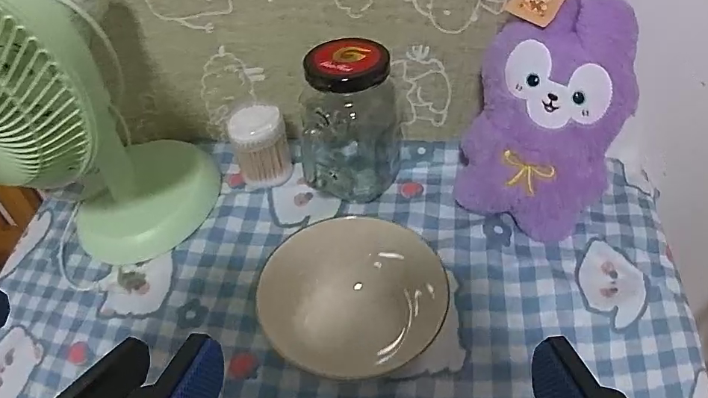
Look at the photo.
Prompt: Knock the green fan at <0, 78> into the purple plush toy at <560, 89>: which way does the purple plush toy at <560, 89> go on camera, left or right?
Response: right

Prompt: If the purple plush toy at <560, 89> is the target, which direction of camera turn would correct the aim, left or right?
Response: right

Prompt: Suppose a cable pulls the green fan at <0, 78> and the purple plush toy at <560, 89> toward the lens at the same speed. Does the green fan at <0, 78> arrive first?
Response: yes

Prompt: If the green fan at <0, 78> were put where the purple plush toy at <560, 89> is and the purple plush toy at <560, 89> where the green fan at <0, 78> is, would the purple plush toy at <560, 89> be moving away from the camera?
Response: no

